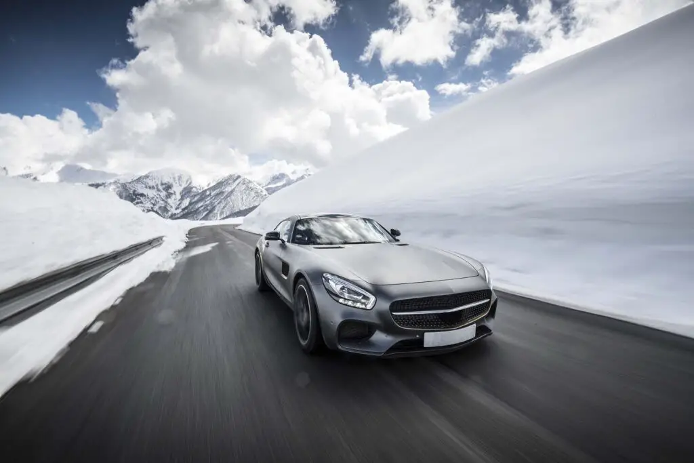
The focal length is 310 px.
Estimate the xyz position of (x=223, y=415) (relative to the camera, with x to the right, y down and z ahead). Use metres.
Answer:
(-0.82, 1.22, 2.08)

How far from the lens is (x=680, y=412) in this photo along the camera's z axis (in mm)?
2020

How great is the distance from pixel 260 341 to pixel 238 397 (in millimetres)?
996

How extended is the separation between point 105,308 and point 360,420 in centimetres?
428

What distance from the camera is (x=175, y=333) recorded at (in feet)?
11.6

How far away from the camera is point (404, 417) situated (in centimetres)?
203

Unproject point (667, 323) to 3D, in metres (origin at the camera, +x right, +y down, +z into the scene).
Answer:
(3.54, 1.01, 3.46)

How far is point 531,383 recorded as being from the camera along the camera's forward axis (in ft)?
7.87

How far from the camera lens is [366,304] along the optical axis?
8.23 ft

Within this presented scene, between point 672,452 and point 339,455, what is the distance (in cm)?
179

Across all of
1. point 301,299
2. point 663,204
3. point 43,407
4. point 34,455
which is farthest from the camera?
point 663,204

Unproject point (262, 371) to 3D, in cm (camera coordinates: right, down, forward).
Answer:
(-72, 119, 267)

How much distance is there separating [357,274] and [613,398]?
79.0 inches

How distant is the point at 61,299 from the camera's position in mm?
4602

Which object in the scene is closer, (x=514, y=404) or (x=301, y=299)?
(x=514, y=404)

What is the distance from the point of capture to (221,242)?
1495cm

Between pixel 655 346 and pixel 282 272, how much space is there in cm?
388

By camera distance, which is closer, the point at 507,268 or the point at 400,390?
the point at 400,390

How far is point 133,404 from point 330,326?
148 centimetres

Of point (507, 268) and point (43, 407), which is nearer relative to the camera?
point (43, 407)

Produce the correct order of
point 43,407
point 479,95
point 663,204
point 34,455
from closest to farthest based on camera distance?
point 34,455 < point 43,407 < point 663,204 < point 479,95

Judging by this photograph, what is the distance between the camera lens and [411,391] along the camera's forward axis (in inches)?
90.7

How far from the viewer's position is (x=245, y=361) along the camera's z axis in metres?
2.85
